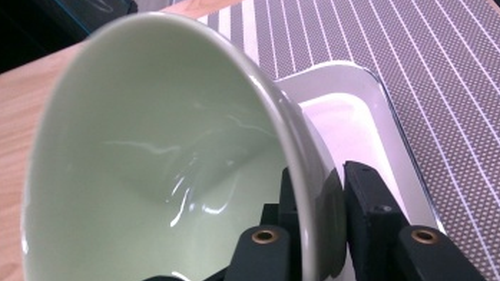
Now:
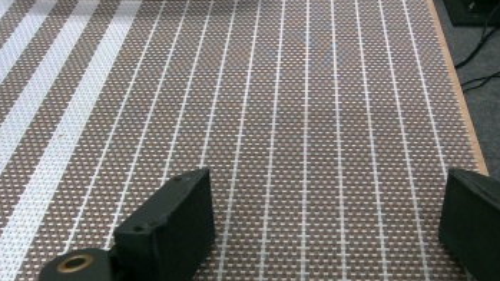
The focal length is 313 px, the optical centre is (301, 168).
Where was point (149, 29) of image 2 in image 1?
out of view
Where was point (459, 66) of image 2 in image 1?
out of view
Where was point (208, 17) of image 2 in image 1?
out of view
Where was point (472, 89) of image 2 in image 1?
out of view
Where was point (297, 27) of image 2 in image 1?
out of view
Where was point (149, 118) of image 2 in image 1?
out of view
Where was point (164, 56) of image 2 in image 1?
out of view
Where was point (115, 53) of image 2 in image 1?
out of view
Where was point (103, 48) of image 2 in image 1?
out of view
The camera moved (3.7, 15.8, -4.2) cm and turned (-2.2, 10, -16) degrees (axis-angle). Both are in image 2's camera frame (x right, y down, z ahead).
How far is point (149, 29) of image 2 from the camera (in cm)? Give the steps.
In image 1: out of view, so can't triangulate
Depth ≈ 15.5 cm
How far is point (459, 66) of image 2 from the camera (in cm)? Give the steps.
In image 1: out of view, so can't triangulate
Depth ≈ 109.9 cm
